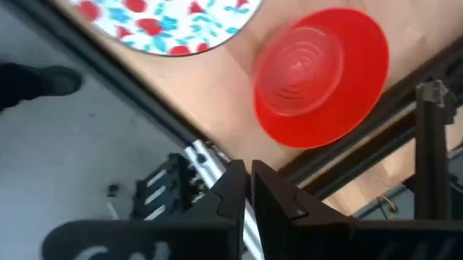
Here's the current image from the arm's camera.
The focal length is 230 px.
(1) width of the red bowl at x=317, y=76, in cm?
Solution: It measures about 11.8 cm.
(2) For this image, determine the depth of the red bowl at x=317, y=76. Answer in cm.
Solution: Approximately 22.4 cm.
